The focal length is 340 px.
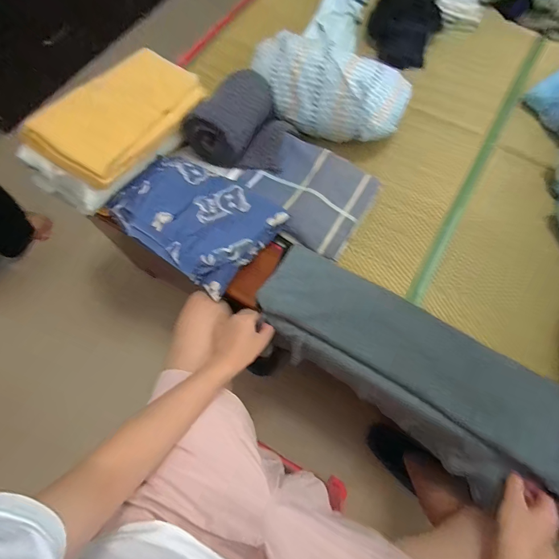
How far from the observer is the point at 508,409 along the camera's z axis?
19.40 inches

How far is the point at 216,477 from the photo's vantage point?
44.7cm

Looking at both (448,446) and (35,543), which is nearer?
(35,543)

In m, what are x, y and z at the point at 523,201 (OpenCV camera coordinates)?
(0.477, -0.153, 0.669)

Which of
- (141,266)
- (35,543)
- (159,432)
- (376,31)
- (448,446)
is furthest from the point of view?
(141,266)

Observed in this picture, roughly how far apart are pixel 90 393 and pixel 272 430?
2.270ft

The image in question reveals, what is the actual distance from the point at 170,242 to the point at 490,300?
58.0cm

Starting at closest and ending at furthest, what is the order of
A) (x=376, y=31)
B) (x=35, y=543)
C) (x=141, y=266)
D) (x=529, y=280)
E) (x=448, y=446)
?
(x=35, y=543) < (x=448, y=446) < (x=529, y=280) < (x=376, y=31) < (x=141, y=266)

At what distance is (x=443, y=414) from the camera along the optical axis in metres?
0.528

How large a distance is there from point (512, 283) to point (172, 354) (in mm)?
618

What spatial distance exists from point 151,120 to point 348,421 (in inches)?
35.53

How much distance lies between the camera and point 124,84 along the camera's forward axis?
61.0cm

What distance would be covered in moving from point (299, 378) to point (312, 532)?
0.584 m

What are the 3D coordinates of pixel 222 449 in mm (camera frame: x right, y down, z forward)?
(-78, 234, 470)

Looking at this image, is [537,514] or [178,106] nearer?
[537,514]

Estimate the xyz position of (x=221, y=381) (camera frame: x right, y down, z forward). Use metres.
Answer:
(-0.084, 0.148, 0.498)

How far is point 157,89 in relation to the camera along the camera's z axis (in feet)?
2.121

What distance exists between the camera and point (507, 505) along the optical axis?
1.393 ft

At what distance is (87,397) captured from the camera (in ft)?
4.041

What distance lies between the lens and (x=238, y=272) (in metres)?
0.603

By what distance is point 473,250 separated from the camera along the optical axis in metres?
0.645

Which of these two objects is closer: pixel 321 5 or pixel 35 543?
pixel 35 543

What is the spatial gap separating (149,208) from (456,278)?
1.876 ft
